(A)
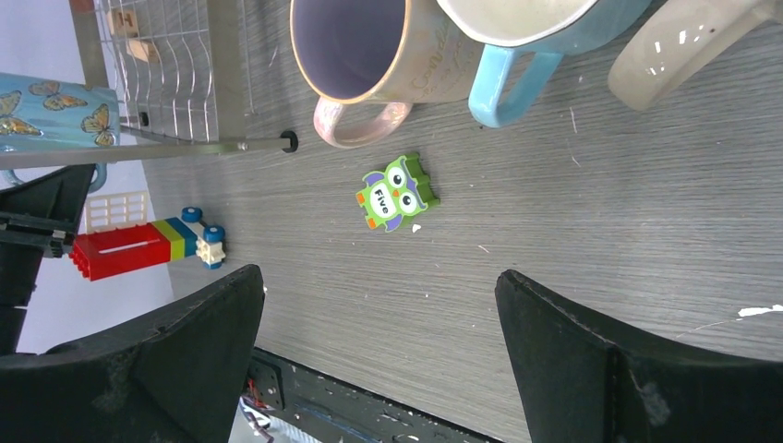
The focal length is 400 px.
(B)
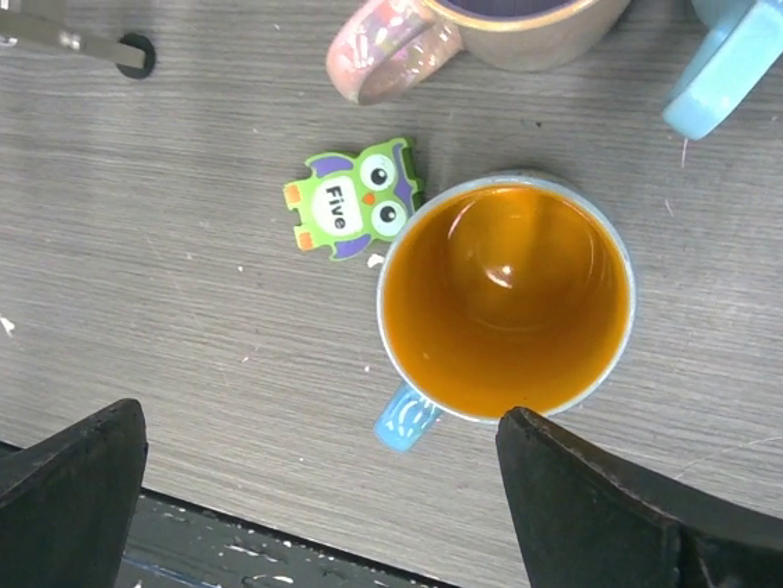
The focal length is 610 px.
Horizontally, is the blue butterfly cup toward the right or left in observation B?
right
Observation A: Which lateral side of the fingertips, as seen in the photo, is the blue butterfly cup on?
left
